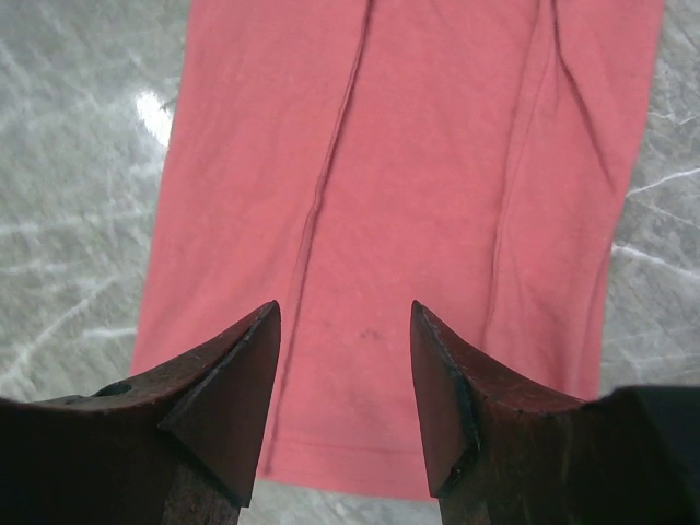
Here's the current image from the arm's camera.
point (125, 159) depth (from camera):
288 mm
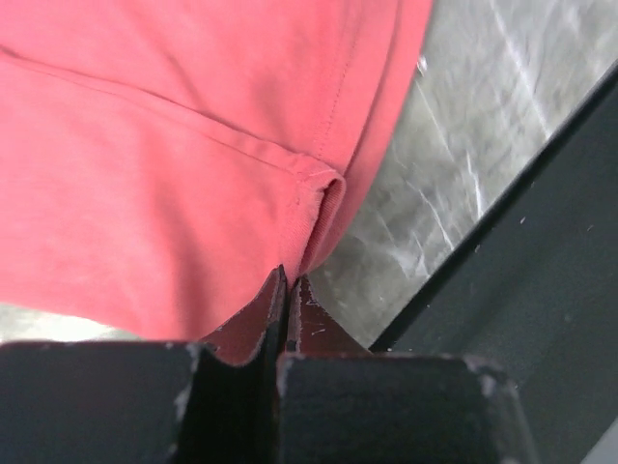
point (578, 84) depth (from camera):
188 mm
